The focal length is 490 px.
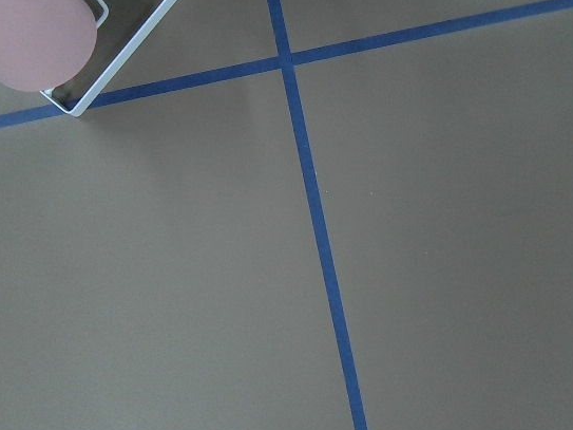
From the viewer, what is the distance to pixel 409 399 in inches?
15.16

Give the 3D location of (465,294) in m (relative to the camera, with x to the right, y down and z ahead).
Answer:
(0.140, 0.062, 0.384)

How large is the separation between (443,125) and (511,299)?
146 mm

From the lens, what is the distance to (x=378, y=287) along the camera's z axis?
0.384m

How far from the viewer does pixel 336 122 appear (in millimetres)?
383

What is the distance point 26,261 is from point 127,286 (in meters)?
0.082

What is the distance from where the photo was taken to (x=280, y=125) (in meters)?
0.384

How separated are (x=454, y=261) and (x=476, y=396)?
0.354 ft

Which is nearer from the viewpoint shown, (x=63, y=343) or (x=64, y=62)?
(x=64, y=62)

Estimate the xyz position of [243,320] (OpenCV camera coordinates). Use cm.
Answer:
(-3.4, 8.3, 38.5)

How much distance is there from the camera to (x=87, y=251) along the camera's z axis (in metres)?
0.386

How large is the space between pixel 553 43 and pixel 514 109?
0.194 ft

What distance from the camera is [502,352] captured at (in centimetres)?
38.4

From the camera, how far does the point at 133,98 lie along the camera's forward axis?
0.384 m

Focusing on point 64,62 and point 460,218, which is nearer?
point 64,62

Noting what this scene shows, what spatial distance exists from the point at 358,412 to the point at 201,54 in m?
0.306

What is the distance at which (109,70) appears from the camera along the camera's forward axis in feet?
1.224

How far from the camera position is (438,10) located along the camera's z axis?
38.2 cm

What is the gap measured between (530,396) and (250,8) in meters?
0.374

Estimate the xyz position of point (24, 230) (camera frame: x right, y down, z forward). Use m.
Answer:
(-0.206, 0.012, 0.386)
